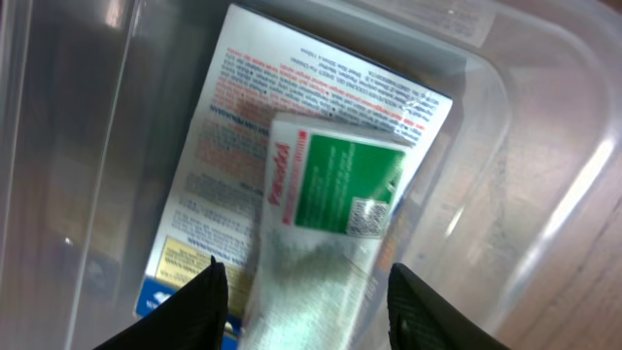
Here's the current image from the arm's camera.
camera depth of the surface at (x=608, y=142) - 15.0cm
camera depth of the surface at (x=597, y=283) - 16.9cm
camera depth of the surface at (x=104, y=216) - 20.4cm
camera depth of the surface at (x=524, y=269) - 17.3cm
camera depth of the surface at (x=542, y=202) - 16.2cm
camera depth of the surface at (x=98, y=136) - 18.9cm
